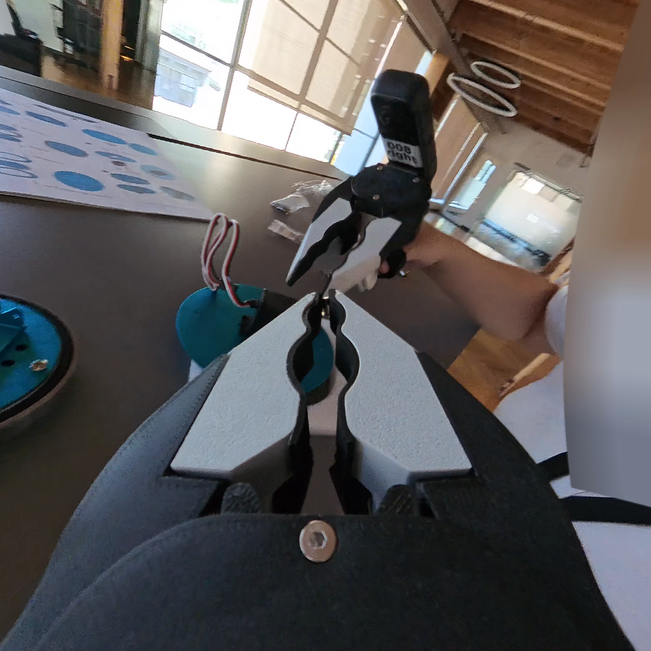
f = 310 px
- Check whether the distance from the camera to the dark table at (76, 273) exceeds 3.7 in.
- Yes
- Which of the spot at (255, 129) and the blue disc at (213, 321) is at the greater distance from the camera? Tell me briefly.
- The spot at (255, 129), I'd say.
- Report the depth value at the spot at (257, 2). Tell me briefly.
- About 129.3 in from the camera.
